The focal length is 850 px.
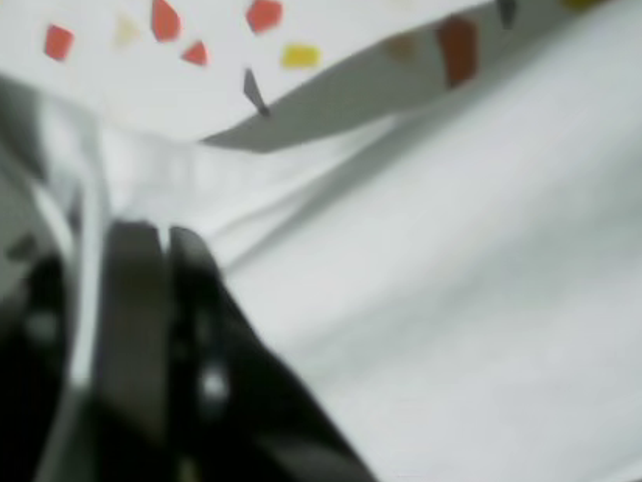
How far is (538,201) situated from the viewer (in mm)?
207

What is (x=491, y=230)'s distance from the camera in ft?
0.669

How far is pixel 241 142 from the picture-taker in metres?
0.217

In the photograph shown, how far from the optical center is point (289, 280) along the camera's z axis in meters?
0.195

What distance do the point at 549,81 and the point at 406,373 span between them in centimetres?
7.1

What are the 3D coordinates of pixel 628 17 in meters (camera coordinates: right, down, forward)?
(0.064, -0.047, 0.212)

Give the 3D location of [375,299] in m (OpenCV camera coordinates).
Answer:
(0.011, 0.014, 0.199)

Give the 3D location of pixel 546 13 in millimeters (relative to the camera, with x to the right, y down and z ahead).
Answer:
(51, -53, 229)

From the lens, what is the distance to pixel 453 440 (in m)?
0.200

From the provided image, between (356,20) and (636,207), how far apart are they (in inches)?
3.06

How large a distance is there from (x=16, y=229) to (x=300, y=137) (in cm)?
7.5

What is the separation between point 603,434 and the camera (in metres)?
0.209

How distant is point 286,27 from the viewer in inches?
8.74

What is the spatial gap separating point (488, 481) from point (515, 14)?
11.2cm

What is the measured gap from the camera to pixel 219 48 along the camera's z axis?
21.9 cm

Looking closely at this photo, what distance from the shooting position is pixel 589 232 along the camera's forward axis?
209 millimetres

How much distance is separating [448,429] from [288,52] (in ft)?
0.326
